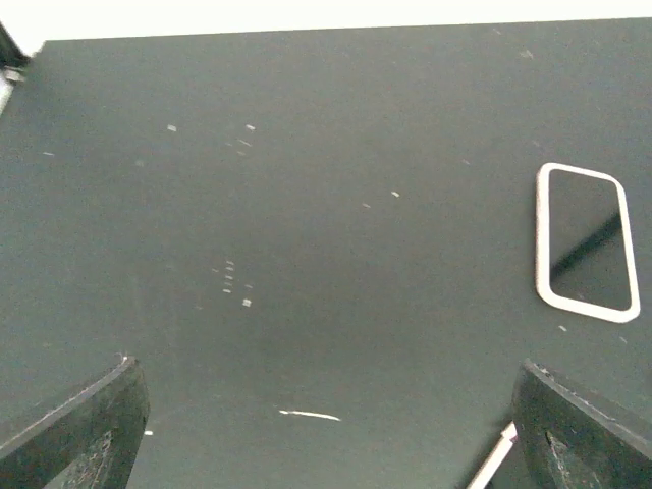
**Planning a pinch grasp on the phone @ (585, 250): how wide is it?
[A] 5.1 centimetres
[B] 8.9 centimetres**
[B]

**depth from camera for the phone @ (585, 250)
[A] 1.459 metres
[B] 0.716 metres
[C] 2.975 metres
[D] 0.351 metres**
[D]

